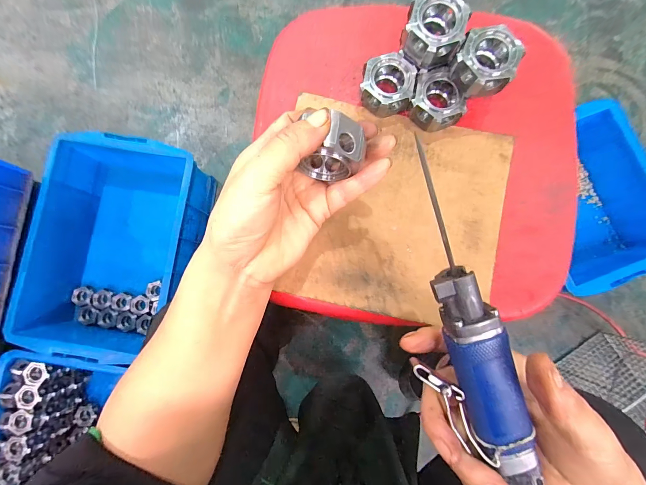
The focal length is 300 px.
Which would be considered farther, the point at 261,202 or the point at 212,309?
the point at 212,309

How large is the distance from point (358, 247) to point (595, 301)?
85.4 centimetres

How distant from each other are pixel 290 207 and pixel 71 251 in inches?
30.92

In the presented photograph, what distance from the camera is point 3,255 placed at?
0.601 meters

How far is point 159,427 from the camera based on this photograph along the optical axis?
205mm

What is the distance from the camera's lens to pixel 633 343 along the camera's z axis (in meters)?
0.660

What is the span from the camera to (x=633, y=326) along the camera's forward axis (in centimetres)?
75.3

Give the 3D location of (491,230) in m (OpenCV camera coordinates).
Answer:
(0.147, -0.011, 0.265)

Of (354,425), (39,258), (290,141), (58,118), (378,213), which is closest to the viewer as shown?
(290,141)

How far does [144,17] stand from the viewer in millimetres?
844

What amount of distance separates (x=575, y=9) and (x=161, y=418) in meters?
1.290

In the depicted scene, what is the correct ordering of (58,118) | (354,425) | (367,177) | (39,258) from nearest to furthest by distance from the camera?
(367,177), (354,425), (39,258), (58,118)

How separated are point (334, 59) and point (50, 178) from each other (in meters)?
0.689

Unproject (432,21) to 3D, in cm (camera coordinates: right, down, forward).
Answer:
(8.9, -17.9, 24.7)

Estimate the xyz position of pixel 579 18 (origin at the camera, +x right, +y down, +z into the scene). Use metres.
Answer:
(0.714, -0.624, 0.849)

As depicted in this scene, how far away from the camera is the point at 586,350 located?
28.68 inches

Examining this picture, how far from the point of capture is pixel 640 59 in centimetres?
83.5

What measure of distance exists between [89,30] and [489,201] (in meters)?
1.131

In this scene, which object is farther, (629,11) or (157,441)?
(629,11)

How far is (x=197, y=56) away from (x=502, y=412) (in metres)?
1.001

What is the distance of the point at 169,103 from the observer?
821 millimetres

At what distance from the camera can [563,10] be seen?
84.8 cm

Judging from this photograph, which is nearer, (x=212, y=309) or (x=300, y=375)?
(x=212, y=309)
